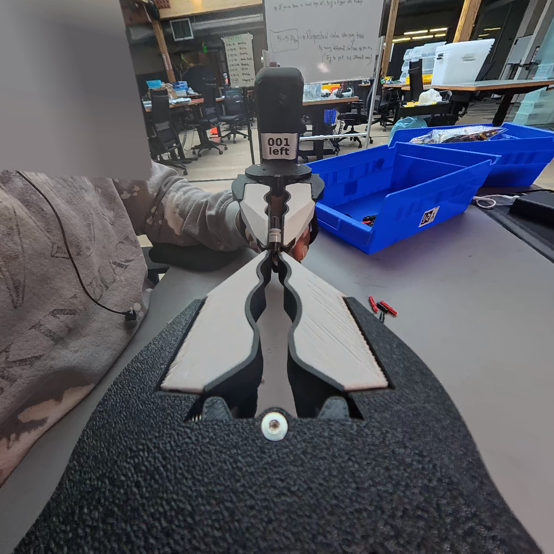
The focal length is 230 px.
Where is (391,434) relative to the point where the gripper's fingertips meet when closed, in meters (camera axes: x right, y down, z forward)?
(0.025, 0.049, -0.102)

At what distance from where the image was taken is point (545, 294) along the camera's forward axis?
11.28 inches

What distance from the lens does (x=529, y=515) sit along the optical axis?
147 millimetres

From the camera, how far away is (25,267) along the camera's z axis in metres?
0.20

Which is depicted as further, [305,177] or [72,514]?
[305,177]

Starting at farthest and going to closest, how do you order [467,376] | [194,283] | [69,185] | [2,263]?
[194,283]
[69,185]
[467,376]
[2,263]

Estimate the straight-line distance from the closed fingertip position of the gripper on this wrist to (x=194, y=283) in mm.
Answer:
243

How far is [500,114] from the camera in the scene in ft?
7.88

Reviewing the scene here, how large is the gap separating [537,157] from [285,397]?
716 millimetres

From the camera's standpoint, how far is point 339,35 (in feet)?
5.95

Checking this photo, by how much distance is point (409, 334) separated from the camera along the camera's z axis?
259mm

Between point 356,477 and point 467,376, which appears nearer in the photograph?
point 356,477

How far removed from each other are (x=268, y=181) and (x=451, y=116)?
3380mm

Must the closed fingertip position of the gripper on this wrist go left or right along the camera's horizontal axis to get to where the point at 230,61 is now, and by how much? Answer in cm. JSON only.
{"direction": "left", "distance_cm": 38.7}

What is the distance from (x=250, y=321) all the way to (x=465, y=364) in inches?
9.81

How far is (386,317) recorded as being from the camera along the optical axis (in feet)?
0.91

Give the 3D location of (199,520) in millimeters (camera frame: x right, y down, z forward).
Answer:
(-13, 41, 40)

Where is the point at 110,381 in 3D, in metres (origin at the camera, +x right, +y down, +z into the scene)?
(-0.173, 0.109, 0.241)

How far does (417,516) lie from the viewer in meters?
0.04

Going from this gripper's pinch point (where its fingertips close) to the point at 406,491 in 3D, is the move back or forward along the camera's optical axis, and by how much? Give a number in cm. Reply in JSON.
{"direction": "back", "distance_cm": 11.0}

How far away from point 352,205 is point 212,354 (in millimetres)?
533

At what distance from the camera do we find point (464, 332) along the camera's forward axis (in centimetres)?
25.4

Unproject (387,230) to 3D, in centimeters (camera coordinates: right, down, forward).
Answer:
(16.9, -7.1, 35.5)

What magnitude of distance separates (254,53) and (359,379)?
2600 millimetres

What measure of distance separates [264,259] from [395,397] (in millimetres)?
83

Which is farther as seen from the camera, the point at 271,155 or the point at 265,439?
the point at 271,155

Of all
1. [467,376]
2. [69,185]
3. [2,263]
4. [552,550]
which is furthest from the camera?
[69,185]
